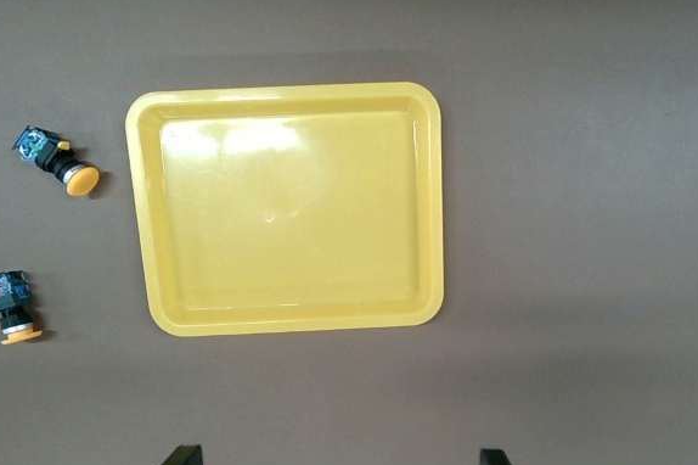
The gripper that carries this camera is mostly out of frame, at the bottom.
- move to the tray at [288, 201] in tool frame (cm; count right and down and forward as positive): [-8.6, -11.4, 39.2]
